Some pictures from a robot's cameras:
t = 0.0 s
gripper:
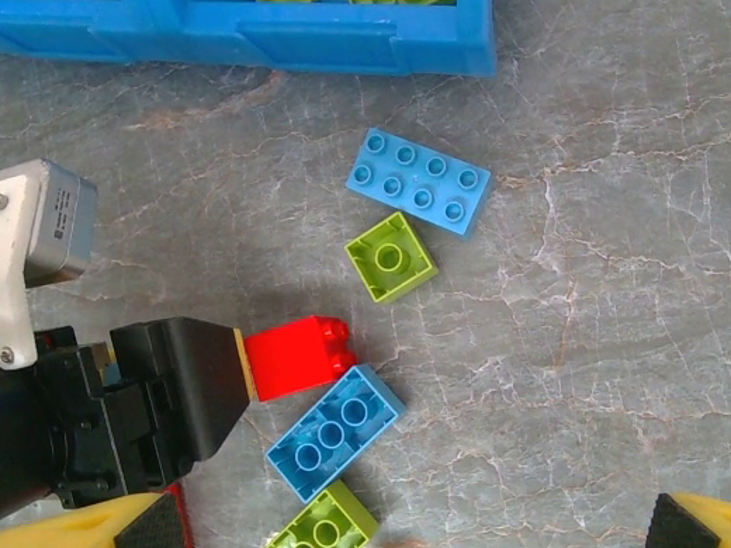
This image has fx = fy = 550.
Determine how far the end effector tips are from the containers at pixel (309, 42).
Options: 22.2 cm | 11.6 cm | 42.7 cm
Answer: 22.2 cm
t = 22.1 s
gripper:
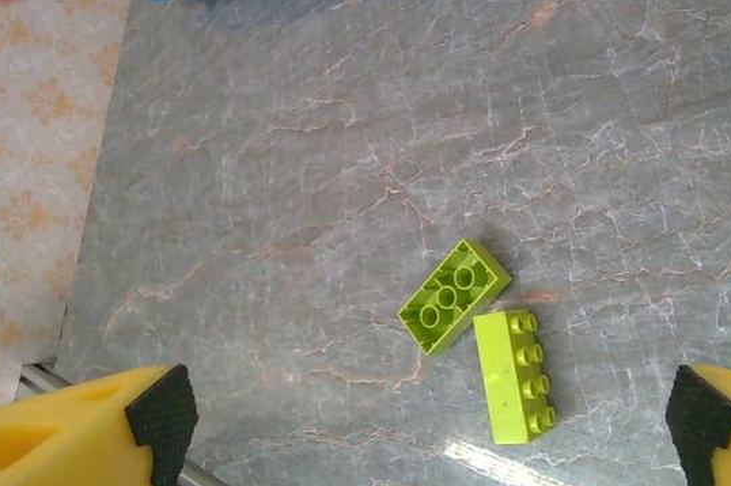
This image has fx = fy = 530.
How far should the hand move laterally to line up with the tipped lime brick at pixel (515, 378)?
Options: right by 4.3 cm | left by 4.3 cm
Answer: right by 4.3 cm
